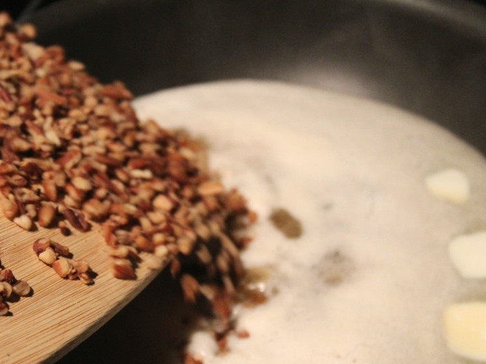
**What is the depth value of the white butter pat @ (449, 186)? Answer in a sentence.**
I'd say 44.9 centimeters.

**What's the depth to the surface at (251, 50)? Tell me briefly.**
Around 52.2 centimeters.

**I need to know which of the surface at (341, 223) and the surface at (189, 47) is farther from the camera. Answer in a sentence.**
That's the surface at (189, 47).

**In this picture, how far from the camera is the surface at (363, 152)? Tell me briefly.**
Roughly 47.0 centimeters.

**Distance from the surface at (189, 47) to the white butter pat @ (449, 186)? Tell me briefly.**
Estimated: 16.1 centimeters.

